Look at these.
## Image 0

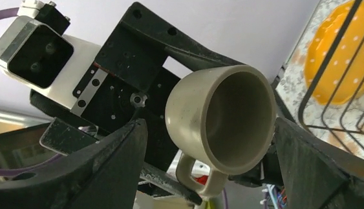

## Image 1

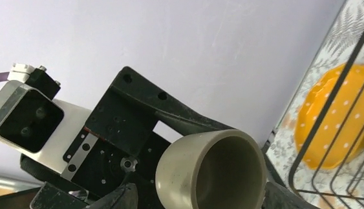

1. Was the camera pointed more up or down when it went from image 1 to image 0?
Down.
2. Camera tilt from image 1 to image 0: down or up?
Down.
